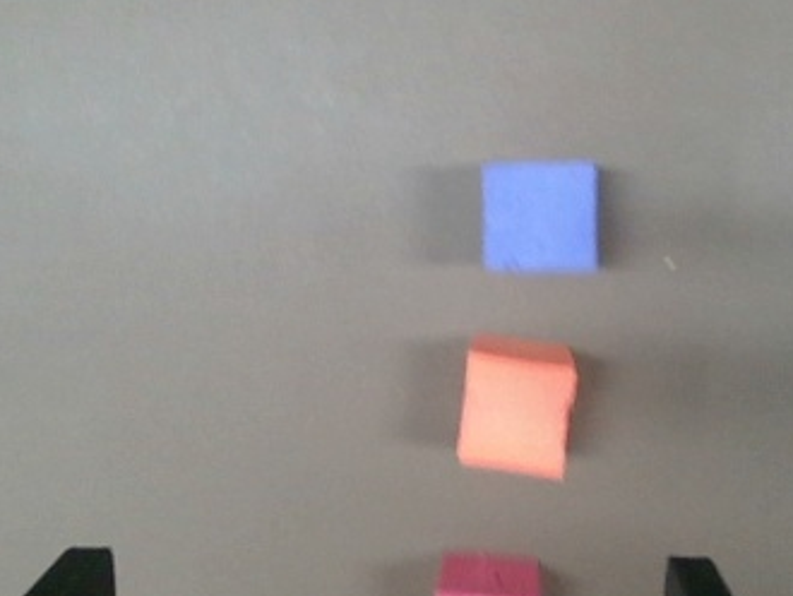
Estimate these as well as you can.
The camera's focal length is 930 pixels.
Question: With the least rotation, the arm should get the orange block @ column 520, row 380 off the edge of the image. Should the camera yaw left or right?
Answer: left

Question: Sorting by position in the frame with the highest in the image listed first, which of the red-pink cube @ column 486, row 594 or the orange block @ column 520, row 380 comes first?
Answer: the orange block

